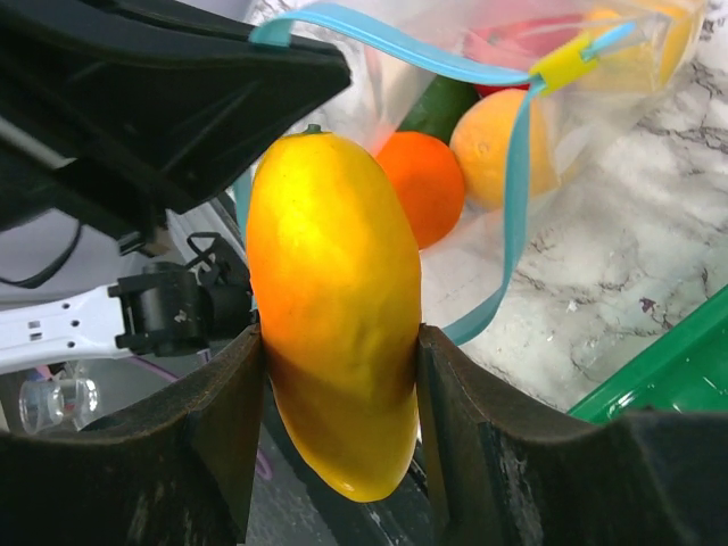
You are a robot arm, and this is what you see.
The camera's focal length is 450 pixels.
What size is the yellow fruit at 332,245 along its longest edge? 4.5 inches
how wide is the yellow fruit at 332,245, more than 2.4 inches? nope
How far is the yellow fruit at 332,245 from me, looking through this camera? 4.4 inches
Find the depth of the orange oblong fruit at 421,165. 10.4 inches
